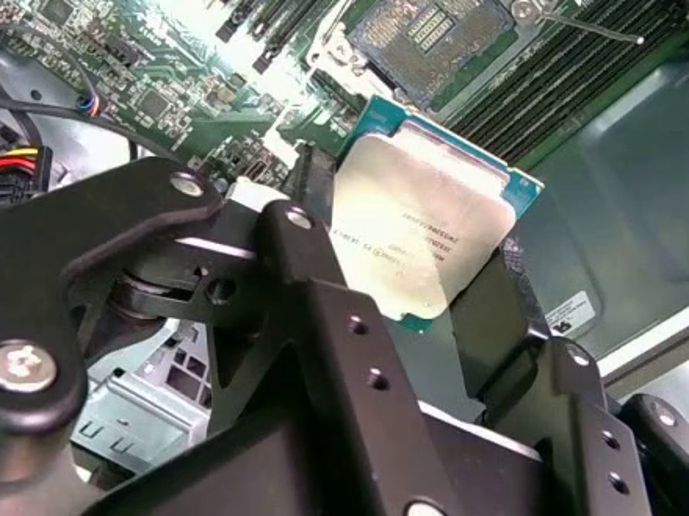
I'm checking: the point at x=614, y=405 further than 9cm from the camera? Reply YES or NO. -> YES
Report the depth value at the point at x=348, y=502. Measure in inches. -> About 2.5in
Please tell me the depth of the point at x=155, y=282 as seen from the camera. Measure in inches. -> About 4.0in
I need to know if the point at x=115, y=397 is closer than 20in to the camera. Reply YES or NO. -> YES
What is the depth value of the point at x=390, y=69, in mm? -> About 295mm
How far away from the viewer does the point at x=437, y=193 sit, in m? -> About 0.140m
